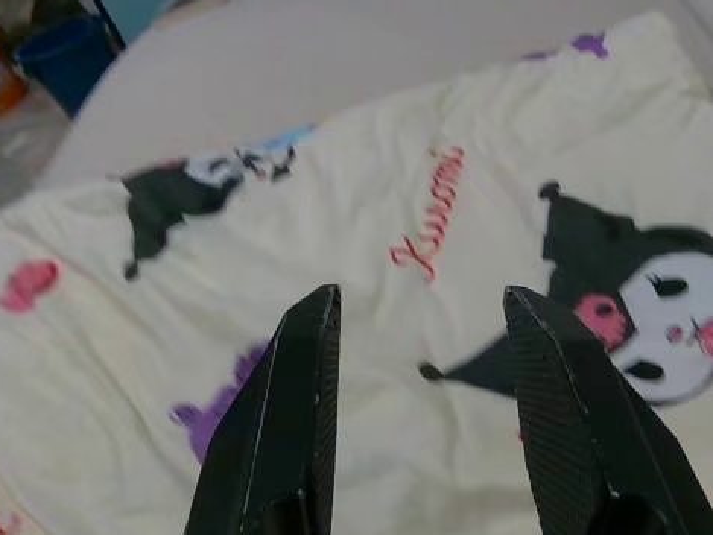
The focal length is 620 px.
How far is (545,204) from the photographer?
19.92 inches

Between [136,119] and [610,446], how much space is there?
87.8cm

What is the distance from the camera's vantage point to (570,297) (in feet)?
1.450

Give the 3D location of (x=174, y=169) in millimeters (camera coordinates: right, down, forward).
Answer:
(-179, -96, 618)

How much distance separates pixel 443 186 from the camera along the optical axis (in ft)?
1.813

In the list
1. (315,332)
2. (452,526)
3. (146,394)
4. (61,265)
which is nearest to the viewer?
(315,332)

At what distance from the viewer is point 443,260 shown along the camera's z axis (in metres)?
0.503

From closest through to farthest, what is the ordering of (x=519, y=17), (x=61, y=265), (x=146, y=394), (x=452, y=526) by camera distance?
(x=452, y=526) → (x=146, y=394) → (x=61, y=265) → (x=519, y=17)

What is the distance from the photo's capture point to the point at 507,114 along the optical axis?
58.5 centimetres

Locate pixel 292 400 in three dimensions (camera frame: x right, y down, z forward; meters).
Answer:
(-0.008, 0.017, 0.081)

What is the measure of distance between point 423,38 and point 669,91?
404 millimetres

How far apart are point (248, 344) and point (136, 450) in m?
0.105

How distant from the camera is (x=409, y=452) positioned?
384 millimetres

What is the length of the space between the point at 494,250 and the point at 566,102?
17.9 cm

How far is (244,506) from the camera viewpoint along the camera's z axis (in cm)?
7.0

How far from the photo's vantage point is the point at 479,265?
0.489 metres

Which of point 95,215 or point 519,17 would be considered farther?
point 519,17

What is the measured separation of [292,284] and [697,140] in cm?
34.2

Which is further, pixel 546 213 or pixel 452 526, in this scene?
pixel 546 213

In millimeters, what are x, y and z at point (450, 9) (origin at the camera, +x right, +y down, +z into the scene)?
(139, -379, 903)

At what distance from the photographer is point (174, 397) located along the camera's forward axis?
0.480m

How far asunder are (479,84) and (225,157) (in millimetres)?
268

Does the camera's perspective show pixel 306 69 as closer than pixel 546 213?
No
